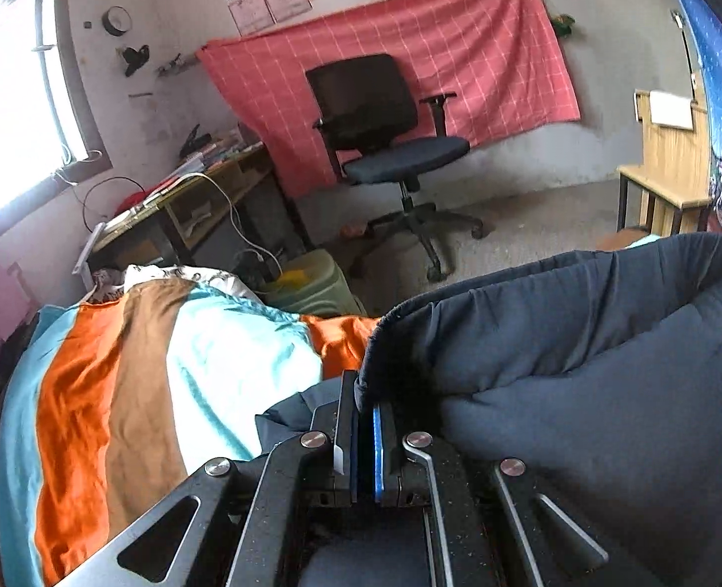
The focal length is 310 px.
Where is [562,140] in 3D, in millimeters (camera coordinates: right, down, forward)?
(1204, -924, 1370)

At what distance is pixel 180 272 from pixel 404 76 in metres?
1.36

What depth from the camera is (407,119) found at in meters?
1.25

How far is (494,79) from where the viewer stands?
120.4 cm

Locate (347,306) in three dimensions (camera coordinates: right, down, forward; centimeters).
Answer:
(-4.0, 4.0, 91.6)

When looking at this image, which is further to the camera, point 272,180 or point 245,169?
point 272,180

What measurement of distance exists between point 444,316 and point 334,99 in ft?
4.40

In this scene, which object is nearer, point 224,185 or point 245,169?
point 224,185

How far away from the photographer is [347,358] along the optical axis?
0.35 metres

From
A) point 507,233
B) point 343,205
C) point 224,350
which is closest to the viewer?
point 224,350

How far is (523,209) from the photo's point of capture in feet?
4.75

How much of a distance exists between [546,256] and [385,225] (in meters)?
0.77

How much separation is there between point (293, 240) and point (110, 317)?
1.39 meters

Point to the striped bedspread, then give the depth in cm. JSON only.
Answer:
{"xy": [124, 364], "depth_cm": 36.4}

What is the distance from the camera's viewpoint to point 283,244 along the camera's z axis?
1801mm

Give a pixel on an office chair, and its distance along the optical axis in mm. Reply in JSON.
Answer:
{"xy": [387, 150], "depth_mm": 1203}

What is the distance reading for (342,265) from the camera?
1523mm

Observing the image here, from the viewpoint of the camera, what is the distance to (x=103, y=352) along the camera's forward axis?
0.38 m

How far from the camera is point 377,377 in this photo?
4.00 inches

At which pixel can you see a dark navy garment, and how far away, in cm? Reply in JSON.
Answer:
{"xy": [581, 344], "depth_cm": 12.7}
